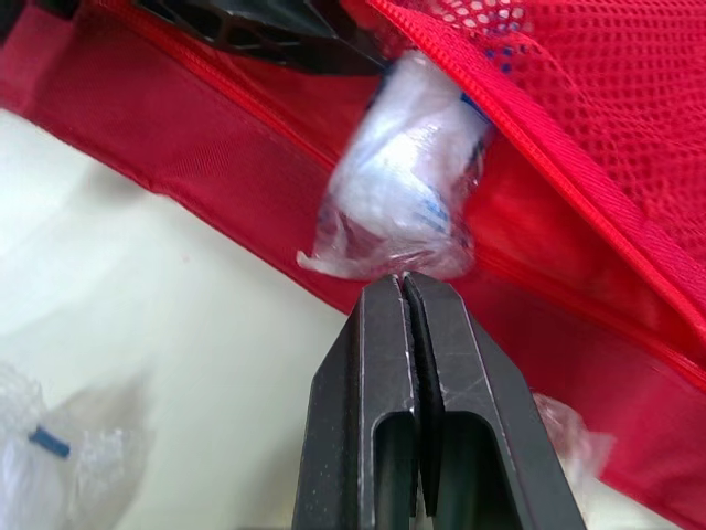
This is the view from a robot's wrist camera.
the depth at the surface at (440, 497), in mm? Number only.
62

Between the surface at (125, 129) and the surface at (218, 513), which is further from where the shot was taken?
surface at (125, 129)

How far is the surface at (335, 105) from where the picture was taken, in mm? Number only.
122

